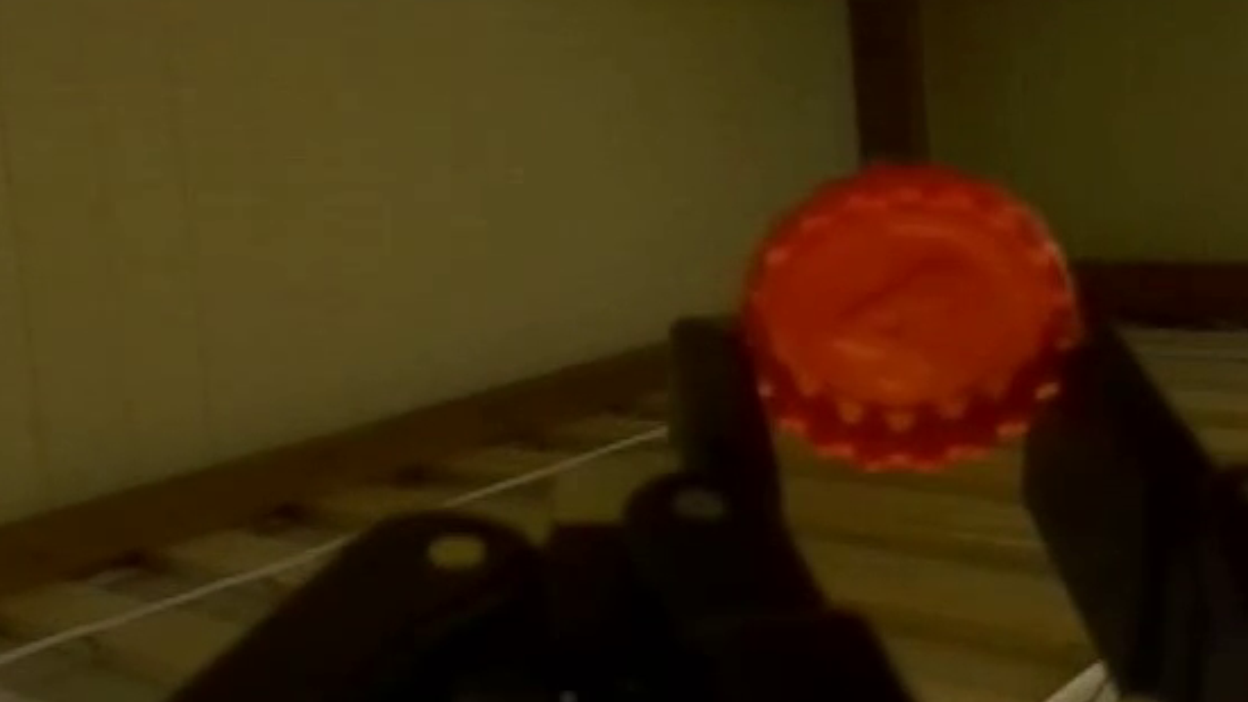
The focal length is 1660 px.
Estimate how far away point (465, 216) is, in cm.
174.7
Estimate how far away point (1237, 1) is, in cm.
183.3
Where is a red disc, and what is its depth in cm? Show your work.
Pixel: (913, 300)
Edge pixels: (861, 173), (957, 459)
Size in the image = √((957 − 861)² + (459 − 173)²) = 302 px
Actual size ≈ 2.9 cm
Depth = focal length × actual size / size in the image = 1660 × 2.9 / 302 = 15.9 cm
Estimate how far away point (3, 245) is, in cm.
138.3
